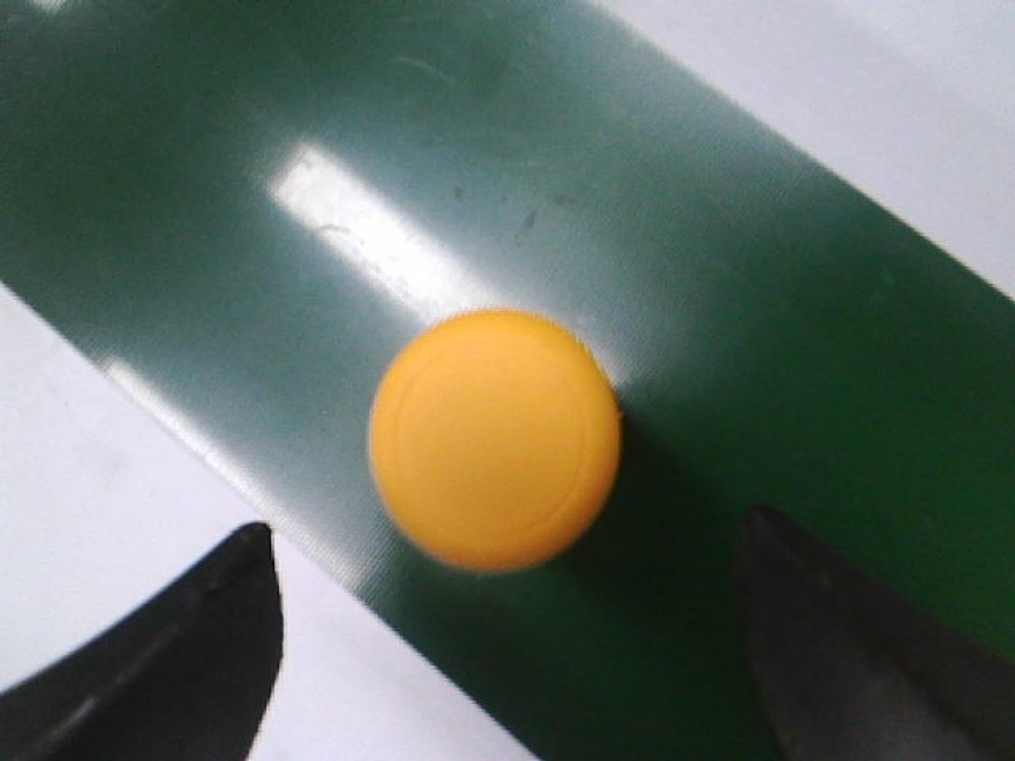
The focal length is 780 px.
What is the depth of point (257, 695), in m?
0.103
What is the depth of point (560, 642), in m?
0.183
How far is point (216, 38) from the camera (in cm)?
20.3
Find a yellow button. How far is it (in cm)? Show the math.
Position in the image: (494, 439)
Opposite edges: (496, 309), (496, 571)
Size in pixels = 571 − 309 = 262 px
Actual size ≈ 3.9 cm
Depth = focal length × actual size / size in pixels = 780 × 3.9 / 262 = 11.6 cm
